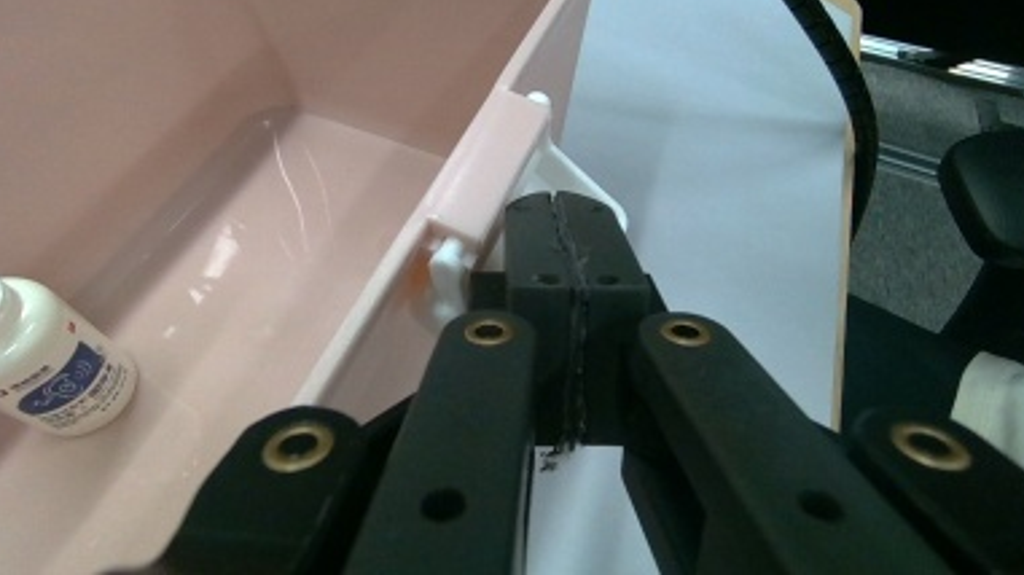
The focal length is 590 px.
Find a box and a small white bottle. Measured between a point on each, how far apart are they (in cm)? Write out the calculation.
Box: pixel (350, 184), depth ≈ 25.4 cm
Small white bottle: pixel (38, 366), depth ≈ 15.4 cm
Gap in the image plane ≈ 8.1 cm
Depth gap = 25.4 - 15.4 = 10.0 cm
Straight-line distance = √(gap in the image plane² + depth gap²) = √(8.1² + 10.0²) = 12.9 cm
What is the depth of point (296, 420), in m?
0.06
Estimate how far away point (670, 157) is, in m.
0.28
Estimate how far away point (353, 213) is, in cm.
24.5
